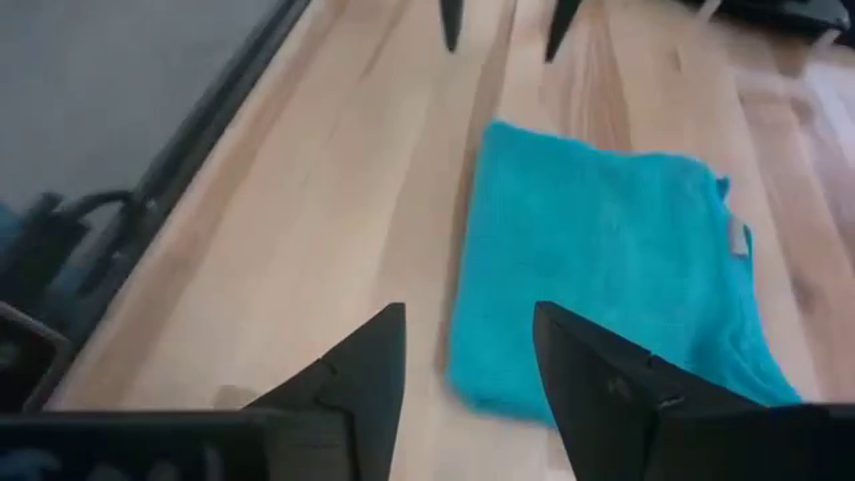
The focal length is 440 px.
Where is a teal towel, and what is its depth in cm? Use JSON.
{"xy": [597, 226], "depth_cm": 22.8}
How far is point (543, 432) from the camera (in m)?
0.174
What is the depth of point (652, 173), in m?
0.252
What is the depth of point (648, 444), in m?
0.061
